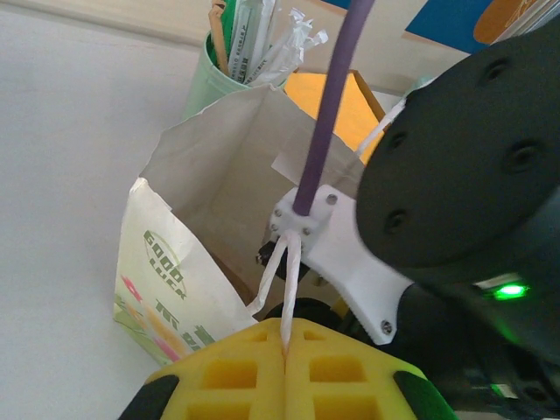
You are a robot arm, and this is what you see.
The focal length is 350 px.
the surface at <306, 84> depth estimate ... 61.1 cm
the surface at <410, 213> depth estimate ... 7.8 cm
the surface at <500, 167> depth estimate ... 6.4 cm
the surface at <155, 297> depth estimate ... 19.4 cm
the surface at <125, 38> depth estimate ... 54.2 cm
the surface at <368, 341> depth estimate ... 15.5 cm
